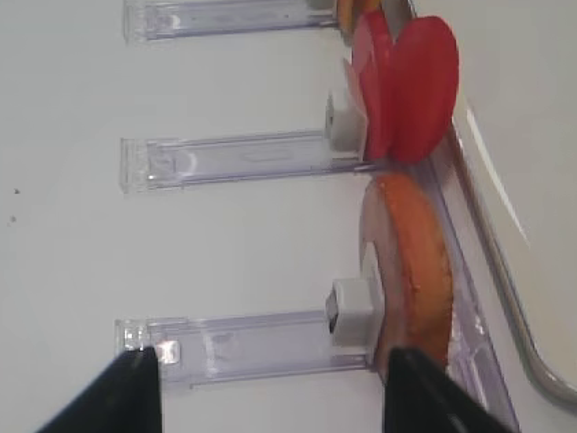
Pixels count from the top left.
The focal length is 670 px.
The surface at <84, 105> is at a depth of 18 in.
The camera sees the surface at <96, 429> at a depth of 3 in.
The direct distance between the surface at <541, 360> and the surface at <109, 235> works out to 10 in.
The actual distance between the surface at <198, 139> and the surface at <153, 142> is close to 1 in.
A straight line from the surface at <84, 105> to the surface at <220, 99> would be 4 in long.
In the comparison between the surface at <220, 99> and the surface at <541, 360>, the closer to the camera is the surface at <541, 360>.
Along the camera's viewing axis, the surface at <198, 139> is 17 in out.
